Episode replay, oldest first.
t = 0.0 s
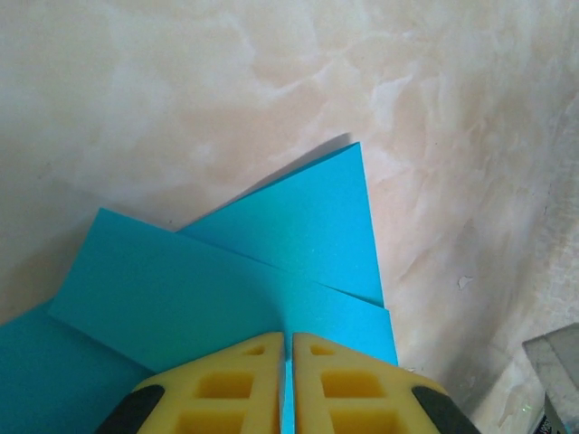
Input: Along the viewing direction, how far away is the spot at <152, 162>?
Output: 6.5 cm
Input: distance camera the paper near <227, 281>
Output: 7.8 cm
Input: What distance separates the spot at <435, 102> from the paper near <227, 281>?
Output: 9.6 cm
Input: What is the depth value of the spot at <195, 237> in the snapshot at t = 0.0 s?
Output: 7.3 cm
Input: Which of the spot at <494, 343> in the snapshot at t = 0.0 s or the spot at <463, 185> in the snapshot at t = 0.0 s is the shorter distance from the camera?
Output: the spot at <463, 185> in the snapshot at t = 0.0 s
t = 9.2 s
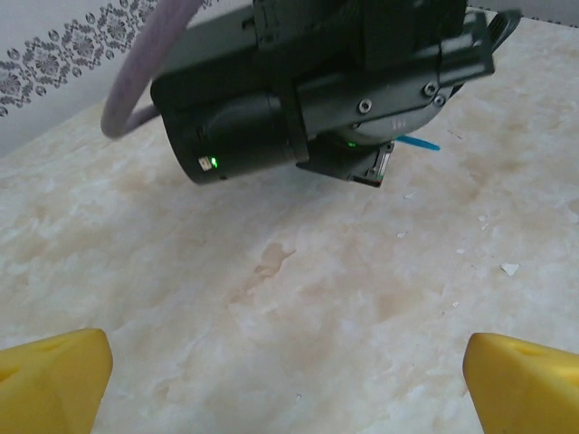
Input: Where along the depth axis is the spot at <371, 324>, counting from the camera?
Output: 30.1 cm
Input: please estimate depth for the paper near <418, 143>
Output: 36.4 cm
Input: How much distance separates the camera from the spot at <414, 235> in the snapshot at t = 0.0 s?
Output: 12.9 cm
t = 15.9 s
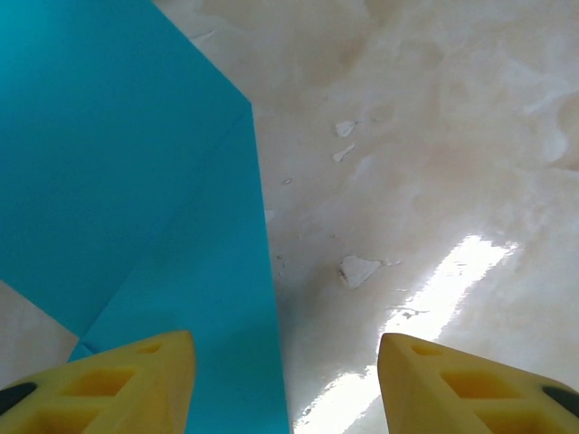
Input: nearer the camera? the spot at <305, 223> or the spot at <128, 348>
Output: the spot at <128, 348>
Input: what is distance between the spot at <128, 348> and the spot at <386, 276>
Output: 9.8 cm
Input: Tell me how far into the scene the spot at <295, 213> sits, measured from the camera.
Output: 14.4 cm
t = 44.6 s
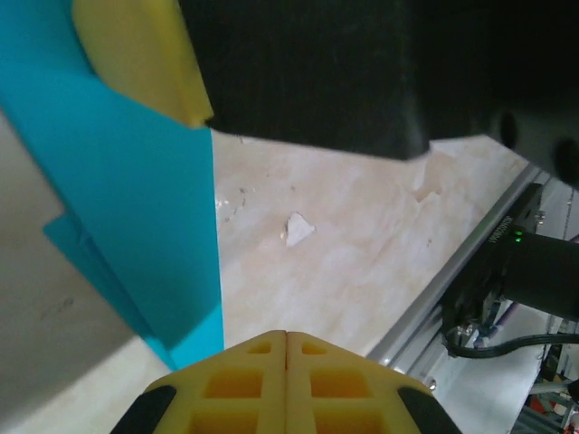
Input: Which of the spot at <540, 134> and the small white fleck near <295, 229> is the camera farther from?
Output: the small white fleck near <295, 229>
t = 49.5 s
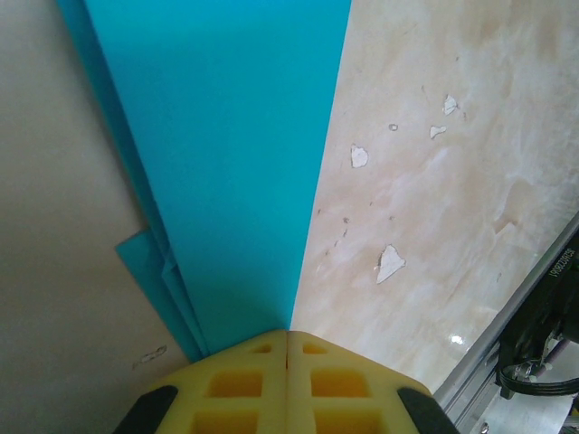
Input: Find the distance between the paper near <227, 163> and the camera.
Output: 6.7 cm
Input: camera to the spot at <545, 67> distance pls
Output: 16.5 cm
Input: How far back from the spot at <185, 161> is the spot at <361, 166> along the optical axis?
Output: 3.5 cm
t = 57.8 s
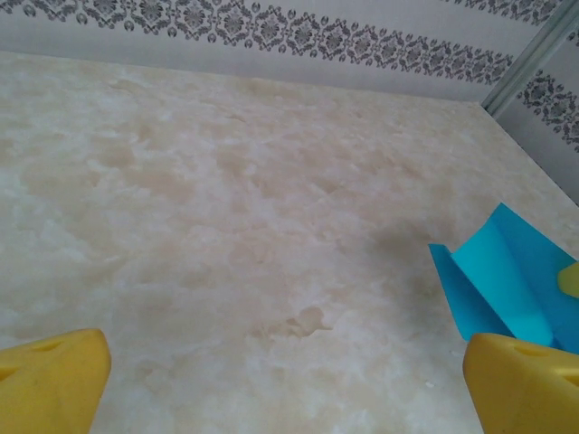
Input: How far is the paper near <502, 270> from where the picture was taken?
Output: 28.7 cm
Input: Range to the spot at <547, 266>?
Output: 27.5 cm
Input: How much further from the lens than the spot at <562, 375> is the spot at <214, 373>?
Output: 21.8 cm
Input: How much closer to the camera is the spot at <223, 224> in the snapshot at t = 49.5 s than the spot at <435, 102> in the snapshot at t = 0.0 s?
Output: 5.3 cm
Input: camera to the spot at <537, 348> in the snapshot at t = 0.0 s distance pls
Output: 13.1 cm
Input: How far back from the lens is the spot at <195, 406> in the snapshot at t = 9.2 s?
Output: 27.8 cm
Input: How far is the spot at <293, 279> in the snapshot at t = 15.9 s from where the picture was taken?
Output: 14.3 cm
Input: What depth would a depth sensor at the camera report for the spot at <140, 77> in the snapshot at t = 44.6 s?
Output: 6.1 cm
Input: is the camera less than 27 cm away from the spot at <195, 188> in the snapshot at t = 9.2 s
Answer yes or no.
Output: no
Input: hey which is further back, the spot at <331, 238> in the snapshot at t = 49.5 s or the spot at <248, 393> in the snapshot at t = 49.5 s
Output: the spot at <331, 238> in the snapshot at t = 49.5 s
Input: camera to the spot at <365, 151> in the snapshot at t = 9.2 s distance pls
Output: 25.6 cm
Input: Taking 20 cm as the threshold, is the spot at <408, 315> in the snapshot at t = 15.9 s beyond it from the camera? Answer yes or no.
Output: no
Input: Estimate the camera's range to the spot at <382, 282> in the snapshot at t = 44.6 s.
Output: 19.0 cm
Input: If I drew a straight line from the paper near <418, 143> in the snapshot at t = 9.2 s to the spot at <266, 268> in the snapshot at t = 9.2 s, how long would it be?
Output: 20.0 cm
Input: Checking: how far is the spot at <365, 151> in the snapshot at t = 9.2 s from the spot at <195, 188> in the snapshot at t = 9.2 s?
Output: 23.4 cm
